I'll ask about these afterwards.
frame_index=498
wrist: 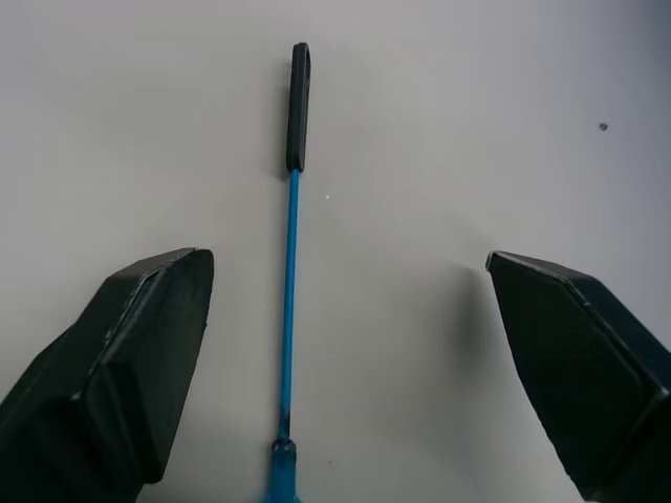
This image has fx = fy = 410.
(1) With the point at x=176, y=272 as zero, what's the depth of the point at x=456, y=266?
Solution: 3.1cm
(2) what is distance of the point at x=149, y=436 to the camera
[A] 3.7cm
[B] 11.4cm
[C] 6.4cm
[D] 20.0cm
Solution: C
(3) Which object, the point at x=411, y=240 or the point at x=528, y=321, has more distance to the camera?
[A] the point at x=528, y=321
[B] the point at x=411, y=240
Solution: B
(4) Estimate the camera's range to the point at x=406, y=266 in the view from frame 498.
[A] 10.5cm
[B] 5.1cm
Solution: A
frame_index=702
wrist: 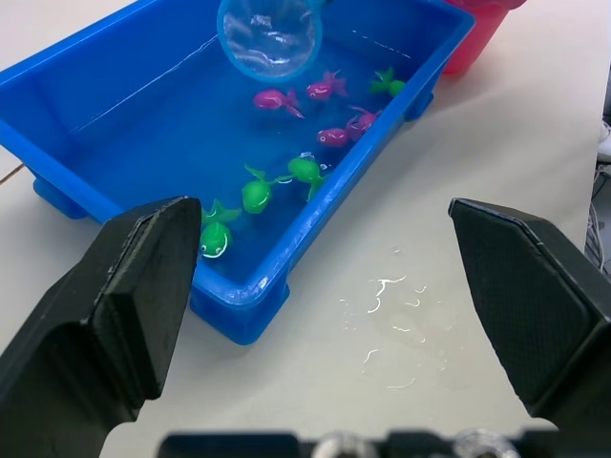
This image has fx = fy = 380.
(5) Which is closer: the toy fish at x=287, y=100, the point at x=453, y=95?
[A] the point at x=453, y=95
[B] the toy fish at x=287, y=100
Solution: B
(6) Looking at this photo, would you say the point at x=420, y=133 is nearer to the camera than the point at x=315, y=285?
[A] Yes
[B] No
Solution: B
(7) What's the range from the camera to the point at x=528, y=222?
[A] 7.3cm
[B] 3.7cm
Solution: A
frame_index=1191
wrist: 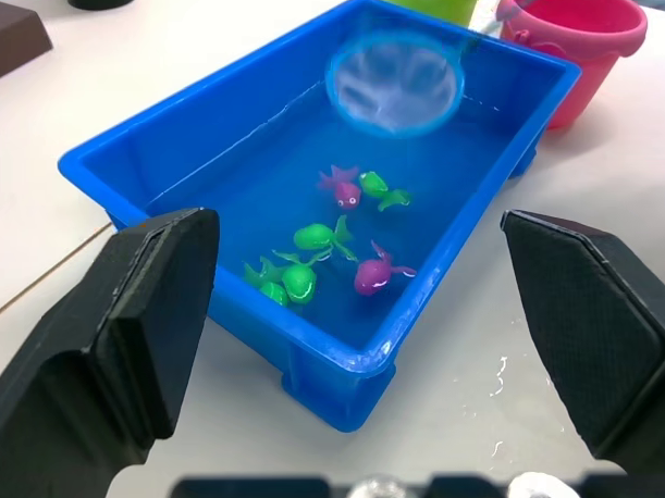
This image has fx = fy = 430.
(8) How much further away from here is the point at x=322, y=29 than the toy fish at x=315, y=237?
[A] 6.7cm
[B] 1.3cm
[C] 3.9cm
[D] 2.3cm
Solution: A
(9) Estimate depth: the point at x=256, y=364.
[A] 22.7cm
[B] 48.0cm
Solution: A
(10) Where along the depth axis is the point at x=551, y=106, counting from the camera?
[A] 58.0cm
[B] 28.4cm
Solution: B
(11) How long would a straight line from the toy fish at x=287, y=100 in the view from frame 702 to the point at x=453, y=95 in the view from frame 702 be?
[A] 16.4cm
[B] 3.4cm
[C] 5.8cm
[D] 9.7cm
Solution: A
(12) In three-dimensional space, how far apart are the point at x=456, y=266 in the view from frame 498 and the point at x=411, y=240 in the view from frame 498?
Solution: 1.3cm
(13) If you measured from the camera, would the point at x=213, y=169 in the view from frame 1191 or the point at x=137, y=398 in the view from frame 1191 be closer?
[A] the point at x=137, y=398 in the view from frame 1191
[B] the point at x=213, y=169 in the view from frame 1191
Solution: A
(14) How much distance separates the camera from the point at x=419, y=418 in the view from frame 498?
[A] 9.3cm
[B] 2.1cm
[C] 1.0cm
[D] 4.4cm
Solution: A
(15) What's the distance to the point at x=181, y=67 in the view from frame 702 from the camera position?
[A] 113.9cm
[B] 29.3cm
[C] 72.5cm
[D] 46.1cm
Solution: B
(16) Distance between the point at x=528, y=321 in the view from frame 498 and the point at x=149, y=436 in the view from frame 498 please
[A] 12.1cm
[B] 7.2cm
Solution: B
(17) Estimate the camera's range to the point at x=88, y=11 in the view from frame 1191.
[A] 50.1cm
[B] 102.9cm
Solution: A
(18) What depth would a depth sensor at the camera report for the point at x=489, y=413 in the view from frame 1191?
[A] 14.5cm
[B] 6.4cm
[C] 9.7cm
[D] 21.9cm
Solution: D
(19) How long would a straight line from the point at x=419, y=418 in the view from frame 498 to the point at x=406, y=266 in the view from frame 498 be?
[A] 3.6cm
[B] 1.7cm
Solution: A
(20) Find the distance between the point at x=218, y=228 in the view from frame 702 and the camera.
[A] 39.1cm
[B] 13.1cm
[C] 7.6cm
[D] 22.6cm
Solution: D
